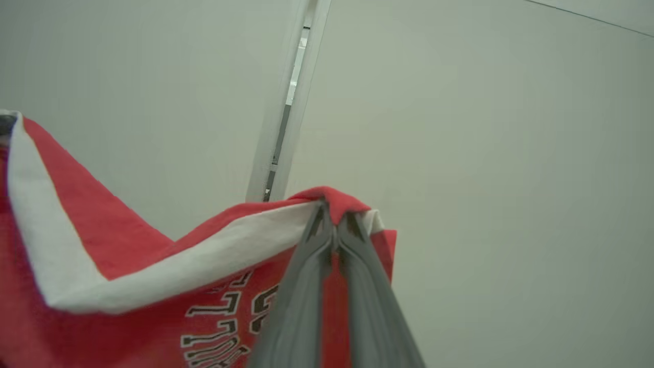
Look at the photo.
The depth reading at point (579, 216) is 530 millimeters.
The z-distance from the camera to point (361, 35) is 583 millimeters.
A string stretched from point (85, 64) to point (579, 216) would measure 1170 millimeters.
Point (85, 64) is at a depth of 573 millimeters.
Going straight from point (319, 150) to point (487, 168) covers 370 millimeters.
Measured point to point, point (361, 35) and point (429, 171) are 348 millimeters apart.
